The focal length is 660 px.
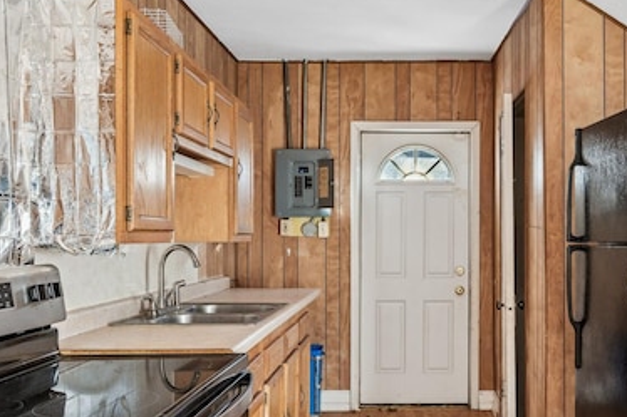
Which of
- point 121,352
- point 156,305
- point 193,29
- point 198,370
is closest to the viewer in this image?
point 198,370

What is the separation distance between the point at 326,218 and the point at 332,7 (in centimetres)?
157

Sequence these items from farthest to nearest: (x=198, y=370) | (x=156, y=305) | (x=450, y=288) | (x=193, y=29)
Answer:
1. (x=450, y=288)
2. (x=193, y=29)
3. (x=156, y=305)
4. (x=198, y=370)

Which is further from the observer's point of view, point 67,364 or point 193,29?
point 193,29

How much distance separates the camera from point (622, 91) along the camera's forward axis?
10.1ft

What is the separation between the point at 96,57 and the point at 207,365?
1036mm

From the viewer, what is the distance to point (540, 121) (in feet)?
10.5

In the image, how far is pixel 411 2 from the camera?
3.59 meters

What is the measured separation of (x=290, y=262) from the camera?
15.9 ft

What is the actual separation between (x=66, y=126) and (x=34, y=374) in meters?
0.80

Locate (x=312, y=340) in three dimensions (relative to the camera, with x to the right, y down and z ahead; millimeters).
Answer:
(1, 973, 4803)

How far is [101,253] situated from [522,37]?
260cm

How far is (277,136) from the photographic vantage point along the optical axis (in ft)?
16.1

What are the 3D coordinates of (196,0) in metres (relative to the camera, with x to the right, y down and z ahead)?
(-0.63, -1.15, 3.80)

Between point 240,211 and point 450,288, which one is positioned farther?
point 450,288

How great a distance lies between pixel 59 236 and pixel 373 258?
2990mm

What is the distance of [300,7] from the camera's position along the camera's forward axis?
3775 millimetres

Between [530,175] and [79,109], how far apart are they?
2397mm

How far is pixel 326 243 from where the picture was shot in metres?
4.81

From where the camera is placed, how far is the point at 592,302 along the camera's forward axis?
8.08ft

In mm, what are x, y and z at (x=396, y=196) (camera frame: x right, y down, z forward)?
(621, -86, 4836)

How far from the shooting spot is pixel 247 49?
15.3 ft
